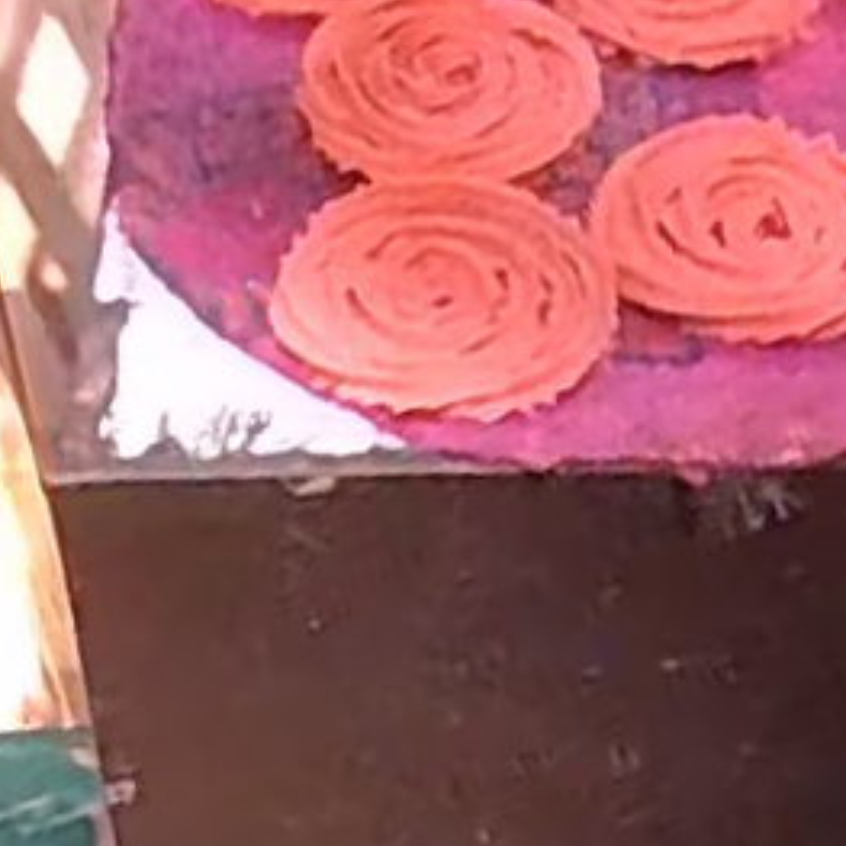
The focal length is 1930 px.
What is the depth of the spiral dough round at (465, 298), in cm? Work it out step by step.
Opposite edges: (267, 298), (618, 298)
True size ≈ 8.9 cm
Size in pixels = 618 - 267 = 351 px
Depth = focal length · true size / size in pixels = 1930 · 8.9 / 351 = 48.9 cm
